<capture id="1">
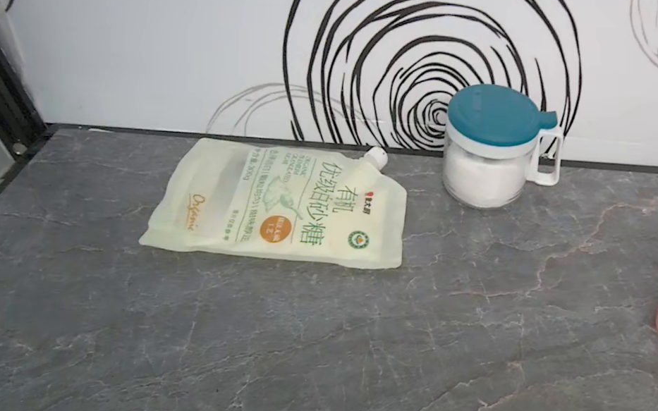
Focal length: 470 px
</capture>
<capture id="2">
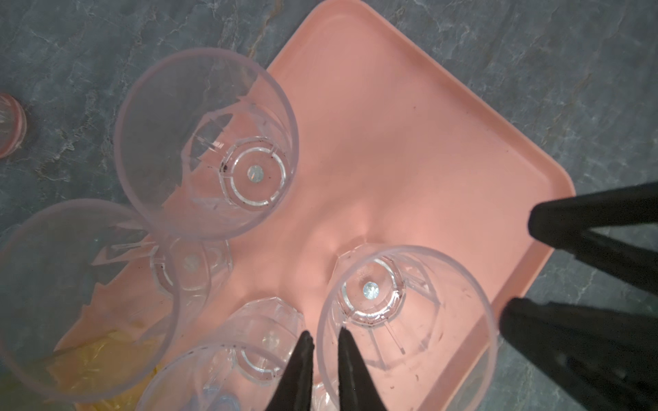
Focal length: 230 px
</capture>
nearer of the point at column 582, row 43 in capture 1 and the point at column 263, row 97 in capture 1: the point at column 582, row 43 in capture 1
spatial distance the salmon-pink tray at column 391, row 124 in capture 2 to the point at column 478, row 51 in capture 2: 10cm
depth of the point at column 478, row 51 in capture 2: 21cm
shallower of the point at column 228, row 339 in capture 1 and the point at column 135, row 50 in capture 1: the point at column 228, row 339 in capture 1
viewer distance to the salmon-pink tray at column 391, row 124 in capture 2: 20cm
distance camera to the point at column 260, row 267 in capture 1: 41cm
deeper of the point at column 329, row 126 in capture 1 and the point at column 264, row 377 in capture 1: the point at column 329, row 126 in capture 1
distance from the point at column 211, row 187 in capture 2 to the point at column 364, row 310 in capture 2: 16cm
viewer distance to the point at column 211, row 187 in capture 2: 19cm
